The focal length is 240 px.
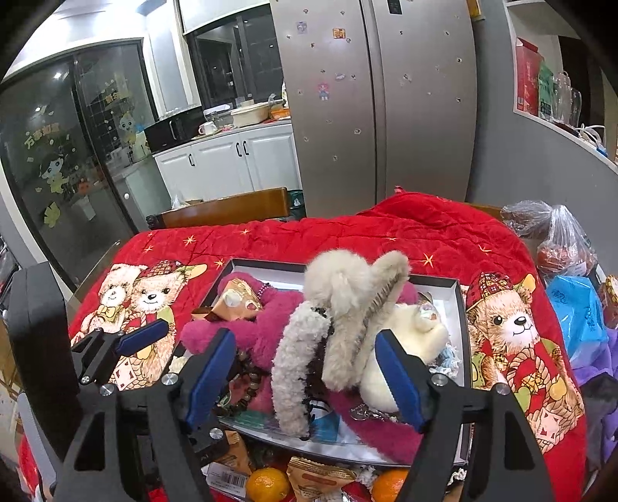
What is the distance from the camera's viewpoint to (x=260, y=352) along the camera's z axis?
0.643 ft

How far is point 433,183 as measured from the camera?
3.327ft

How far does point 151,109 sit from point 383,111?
6.824 ft

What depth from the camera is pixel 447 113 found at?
75.1 cm

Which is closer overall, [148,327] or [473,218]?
[148,327]

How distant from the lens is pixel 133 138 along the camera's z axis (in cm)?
142.4

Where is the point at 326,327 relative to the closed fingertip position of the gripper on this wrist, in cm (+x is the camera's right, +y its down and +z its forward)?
(1.4, 0.5, 2.8)

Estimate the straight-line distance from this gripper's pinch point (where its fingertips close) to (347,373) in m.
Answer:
0.050

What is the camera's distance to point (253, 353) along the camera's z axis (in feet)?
0.652

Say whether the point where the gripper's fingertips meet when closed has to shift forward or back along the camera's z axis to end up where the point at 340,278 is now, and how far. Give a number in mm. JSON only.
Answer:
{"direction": "forward", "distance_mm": 31}

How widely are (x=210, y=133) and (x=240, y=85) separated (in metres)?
0.544

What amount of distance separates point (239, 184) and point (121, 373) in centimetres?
166.7

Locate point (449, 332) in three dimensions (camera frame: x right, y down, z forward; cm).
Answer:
(16.0, 7.3, 21.9)

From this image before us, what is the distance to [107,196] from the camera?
131.6cm

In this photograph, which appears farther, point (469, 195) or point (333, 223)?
point (469, 195)

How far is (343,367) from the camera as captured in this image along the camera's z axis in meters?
0.149

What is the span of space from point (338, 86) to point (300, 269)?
0.940 meters

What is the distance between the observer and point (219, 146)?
1.489 m

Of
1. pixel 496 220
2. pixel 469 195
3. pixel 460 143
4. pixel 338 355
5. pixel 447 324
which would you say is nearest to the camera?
pixel 338 355

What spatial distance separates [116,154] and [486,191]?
265.8cm

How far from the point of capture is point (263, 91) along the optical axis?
5.027ft

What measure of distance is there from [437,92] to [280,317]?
1.116 m

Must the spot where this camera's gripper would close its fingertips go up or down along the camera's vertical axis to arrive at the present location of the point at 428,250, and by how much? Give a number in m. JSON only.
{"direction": "up", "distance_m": 0.061}

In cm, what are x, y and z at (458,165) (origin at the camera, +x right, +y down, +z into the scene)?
(76.1, -50.0, 91.1)

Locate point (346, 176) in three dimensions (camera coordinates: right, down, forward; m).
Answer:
(0.210, -0.453, 1.121)

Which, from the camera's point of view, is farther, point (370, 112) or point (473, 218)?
point (370, 112)

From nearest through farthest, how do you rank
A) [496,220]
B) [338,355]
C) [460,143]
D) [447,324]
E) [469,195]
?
1. [338,355]
2. [447,324]
3. [496,220]
4. [460,143]
5. [469,195]
